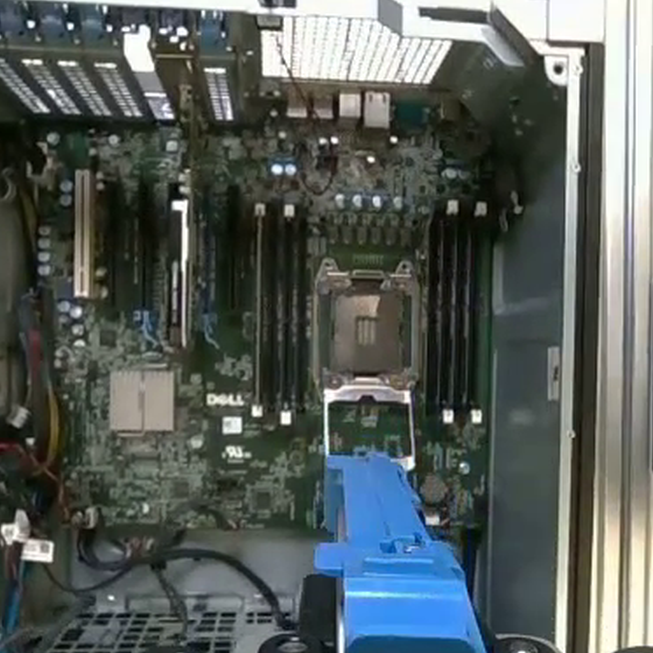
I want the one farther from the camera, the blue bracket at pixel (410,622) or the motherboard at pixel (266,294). motherboard
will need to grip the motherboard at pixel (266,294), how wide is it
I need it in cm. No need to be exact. 31
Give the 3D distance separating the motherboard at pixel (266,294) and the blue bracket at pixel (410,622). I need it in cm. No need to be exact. 41
